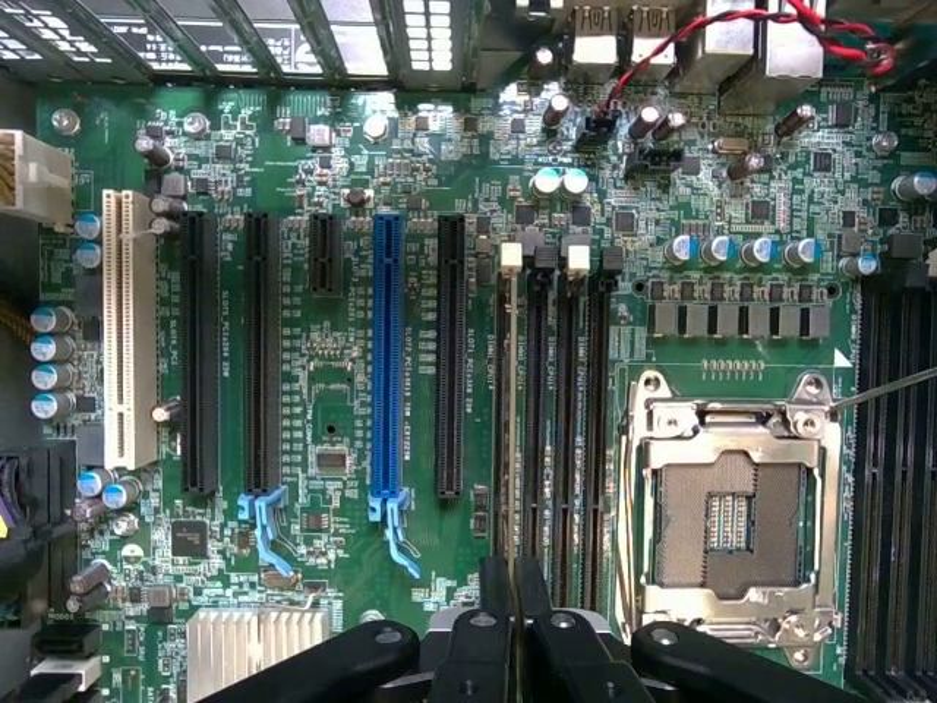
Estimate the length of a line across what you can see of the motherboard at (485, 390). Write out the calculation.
Actual size ≈ 27.5 cm
Edges: (37, 395), (855, 387)
Size in the image = √((855 − 37)² + (395 − 387)²) = 818 px
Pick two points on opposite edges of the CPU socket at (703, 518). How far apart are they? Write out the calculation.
Actual size ≈ 7.8 cm
Edges: (617, 518), (838, 520)
Size in the image = √((838 − 617)² + (520 − 518)²) = 221 px
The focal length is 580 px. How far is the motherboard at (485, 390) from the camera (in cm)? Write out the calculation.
Distance from the camera = focal length × actual size / size in the image = 580 × 27.5 / 818 = 19.5 cm
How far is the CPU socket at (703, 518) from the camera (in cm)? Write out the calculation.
Distance from the camera = focal length × actual size / size in the image = 580 × 7.8 / 221 = 20.5 cm
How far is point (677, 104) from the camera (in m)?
0.194
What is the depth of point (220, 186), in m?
0.191
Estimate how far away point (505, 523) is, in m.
0.197
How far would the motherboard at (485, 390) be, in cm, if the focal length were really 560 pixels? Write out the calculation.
Distance from the camera = focal length × actual size / size in the image = 560 × 27.5 / 818 = 18.8 cm
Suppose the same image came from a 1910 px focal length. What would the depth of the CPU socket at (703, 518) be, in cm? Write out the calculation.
Distance from the camera = focal length × actual size / size in the image = 1910 × 7.8 / 221 = 67.4 cm
